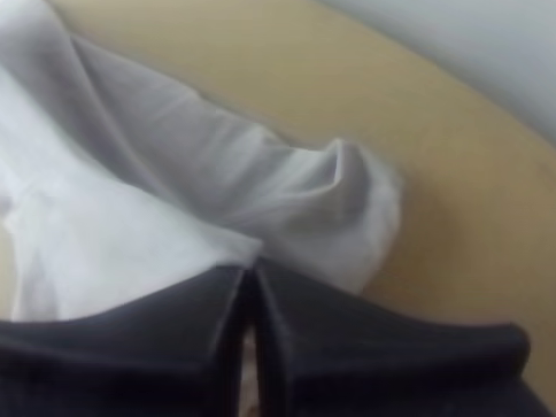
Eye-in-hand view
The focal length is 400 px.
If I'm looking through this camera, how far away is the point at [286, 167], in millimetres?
289 mm from the camera.
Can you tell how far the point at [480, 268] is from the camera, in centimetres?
It's about 28.8 cm away.
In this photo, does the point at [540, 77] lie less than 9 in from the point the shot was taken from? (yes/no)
No
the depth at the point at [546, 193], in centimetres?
Somewhere near 32.1 cm.
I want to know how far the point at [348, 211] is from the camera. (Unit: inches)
Somewhere near 9.0 in.
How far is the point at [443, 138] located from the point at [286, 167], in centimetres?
roughly 16.0 cm
